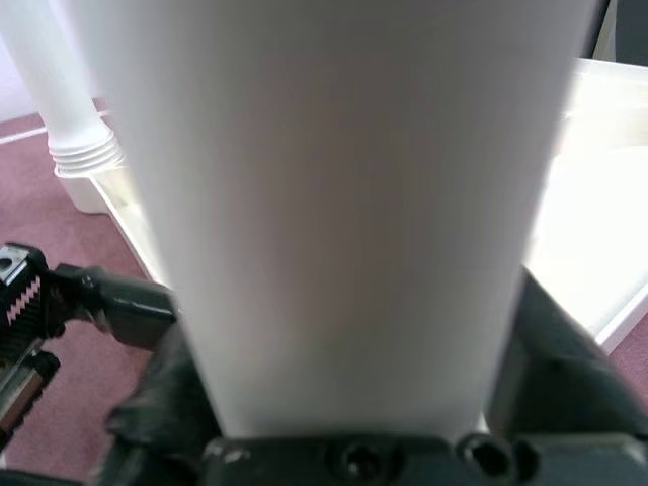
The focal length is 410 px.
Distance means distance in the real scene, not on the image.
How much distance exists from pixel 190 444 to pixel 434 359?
0.137ft

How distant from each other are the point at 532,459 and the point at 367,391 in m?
0.024

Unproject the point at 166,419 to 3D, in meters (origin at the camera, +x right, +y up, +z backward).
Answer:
(-0.026, -0.029, -0.065)

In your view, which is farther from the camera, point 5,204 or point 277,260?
point 5,204

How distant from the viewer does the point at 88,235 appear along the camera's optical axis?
12.90 inches

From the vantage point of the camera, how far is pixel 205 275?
0.190 feet

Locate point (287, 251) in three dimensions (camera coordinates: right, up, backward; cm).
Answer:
(-0.5, -0.2, -5.3)

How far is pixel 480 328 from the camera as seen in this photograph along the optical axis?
66mm

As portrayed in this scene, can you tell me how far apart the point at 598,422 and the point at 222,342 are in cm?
6.0

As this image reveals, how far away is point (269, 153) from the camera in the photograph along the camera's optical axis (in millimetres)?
47

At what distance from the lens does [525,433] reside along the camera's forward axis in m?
0.074

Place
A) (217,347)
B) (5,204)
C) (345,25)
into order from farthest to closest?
(5,204)
(217,347)
(345,25)

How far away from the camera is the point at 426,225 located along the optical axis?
0.053 meters

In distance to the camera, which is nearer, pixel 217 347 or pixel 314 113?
pixel 314 113

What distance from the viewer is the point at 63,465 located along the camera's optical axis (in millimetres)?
179

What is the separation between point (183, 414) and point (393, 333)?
38 mm

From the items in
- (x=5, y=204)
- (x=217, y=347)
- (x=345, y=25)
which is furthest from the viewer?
(x=5, y=204)

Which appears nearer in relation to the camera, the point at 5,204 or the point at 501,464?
the point at 501,464

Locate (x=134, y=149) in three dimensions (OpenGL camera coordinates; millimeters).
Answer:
(-25, 12, -54)

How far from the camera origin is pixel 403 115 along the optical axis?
4.6cm

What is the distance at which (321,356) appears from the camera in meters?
0.062
